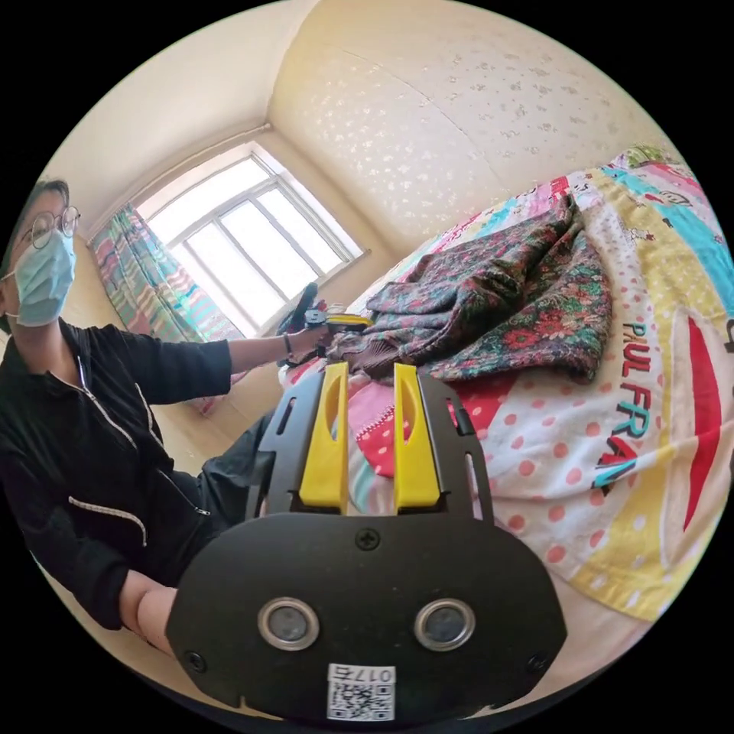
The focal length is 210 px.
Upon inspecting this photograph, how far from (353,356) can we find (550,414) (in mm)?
386

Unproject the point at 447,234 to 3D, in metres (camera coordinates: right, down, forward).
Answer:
(0.601, -1.026, 1.328)

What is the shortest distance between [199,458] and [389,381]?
1597mm

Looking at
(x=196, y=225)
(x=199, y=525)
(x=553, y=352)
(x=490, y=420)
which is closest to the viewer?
(x=553, y=352)

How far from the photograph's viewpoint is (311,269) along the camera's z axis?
6.857ft

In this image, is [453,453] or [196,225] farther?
[196,225]

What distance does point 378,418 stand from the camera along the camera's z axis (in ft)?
0.814

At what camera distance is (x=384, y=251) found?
218.7cm

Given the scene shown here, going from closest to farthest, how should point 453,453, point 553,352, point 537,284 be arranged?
point 453,453 → point 553,352 → point 537,284

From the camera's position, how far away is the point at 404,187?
147.9 centimetres

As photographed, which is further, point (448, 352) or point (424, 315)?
point (424, 315)

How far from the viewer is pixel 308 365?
2.808 feet

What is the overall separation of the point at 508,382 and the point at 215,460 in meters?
0.713

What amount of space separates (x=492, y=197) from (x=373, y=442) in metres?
1.829

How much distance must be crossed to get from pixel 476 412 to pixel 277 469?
0.158m

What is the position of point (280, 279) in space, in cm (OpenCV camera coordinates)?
(-86.6, -94.9, 195.6)

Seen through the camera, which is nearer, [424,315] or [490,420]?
[490,420]

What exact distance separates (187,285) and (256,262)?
73.0 centimetres

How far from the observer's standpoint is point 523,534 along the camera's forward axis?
0.078 metres

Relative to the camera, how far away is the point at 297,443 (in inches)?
2.95

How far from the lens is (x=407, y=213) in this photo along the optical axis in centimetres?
169.7

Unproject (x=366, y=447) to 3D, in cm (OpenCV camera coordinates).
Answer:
(0.0, 7.6, 21.1)

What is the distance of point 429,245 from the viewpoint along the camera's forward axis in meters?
1.481
